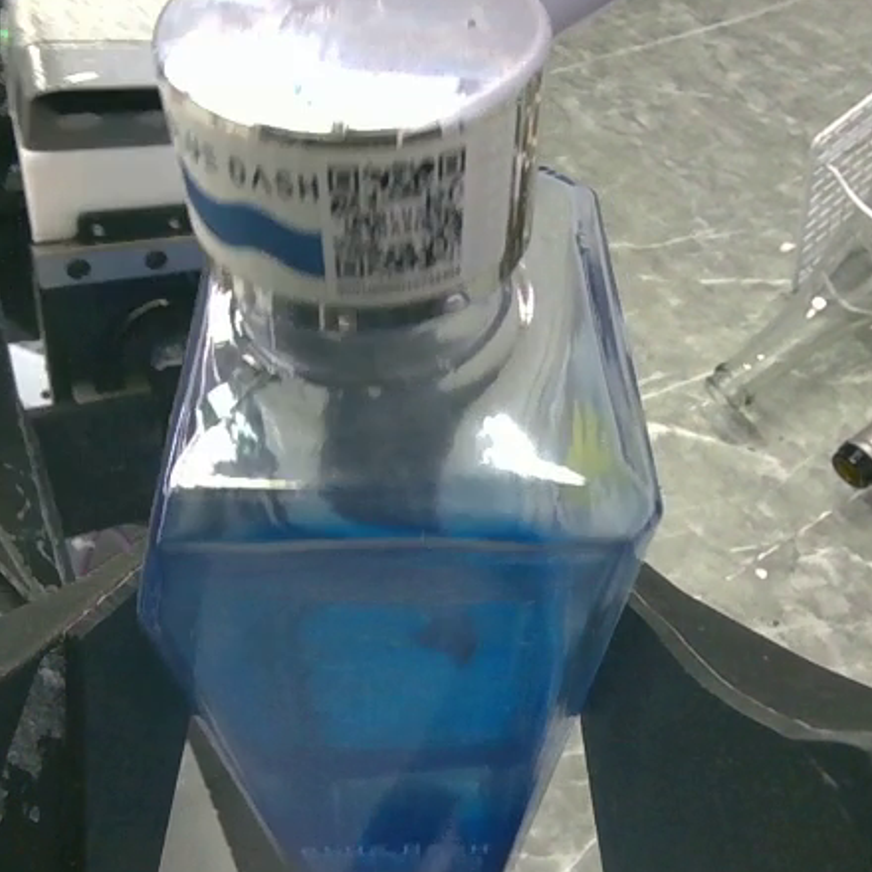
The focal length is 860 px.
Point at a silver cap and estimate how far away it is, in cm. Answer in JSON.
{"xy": [349, 60], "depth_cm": 7.4}
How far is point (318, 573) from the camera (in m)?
0.09
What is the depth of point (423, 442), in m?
0.09
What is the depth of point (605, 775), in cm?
11.5
